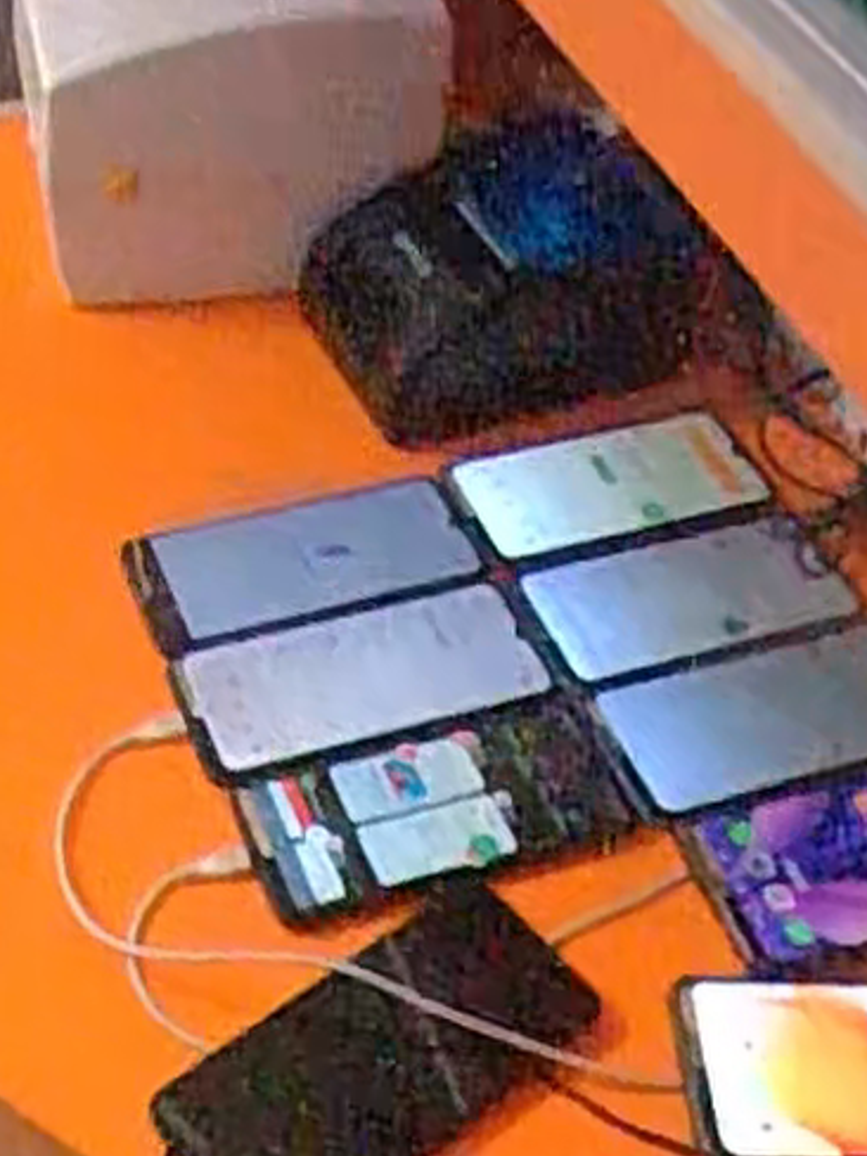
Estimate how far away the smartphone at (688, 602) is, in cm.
78.6
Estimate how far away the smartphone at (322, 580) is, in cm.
79.1
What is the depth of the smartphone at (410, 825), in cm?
70.3
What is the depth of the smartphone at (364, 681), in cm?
74.9
